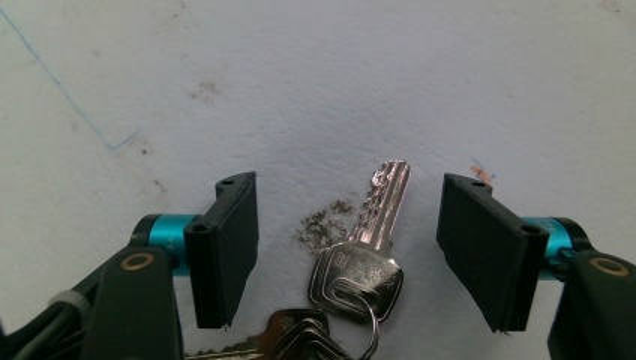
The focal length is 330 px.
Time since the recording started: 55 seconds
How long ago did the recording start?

The recording started 55 seconds ago.

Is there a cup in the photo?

No, there isn't.

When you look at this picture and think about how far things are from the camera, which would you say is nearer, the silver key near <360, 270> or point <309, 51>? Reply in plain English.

Comparing the silver key near <360, 270> with point <309, 51>, the nearer to the camera is the silver key near <360, 270>.

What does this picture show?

A bunch of metal keys on a ring lies on a white, slightly dirty surface between the two black jaws of a gripper.

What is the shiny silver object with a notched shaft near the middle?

A key

